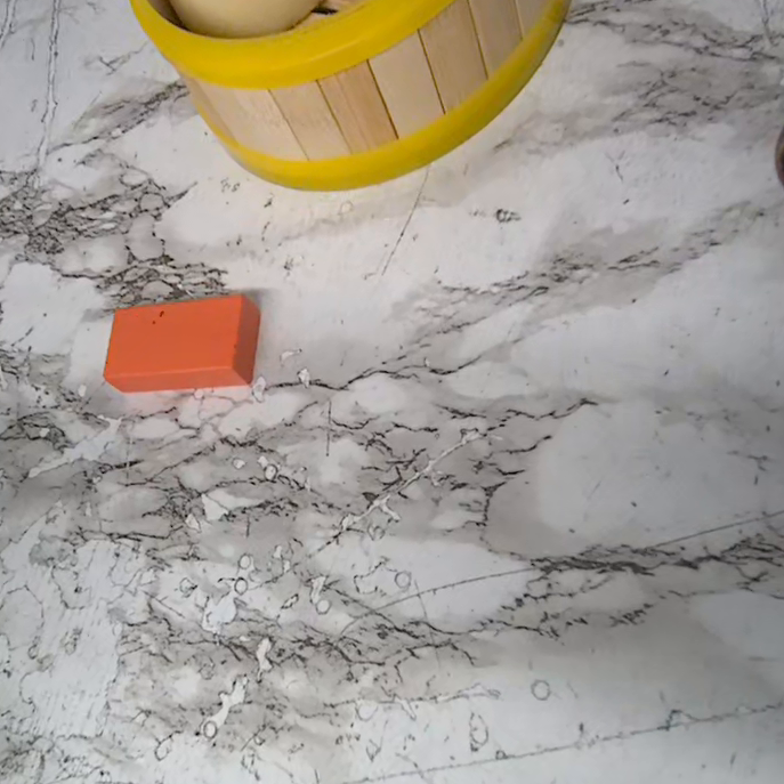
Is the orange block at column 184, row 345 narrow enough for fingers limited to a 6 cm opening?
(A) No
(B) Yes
B
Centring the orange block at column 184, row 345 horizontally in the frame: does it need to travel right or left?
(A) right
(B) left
A
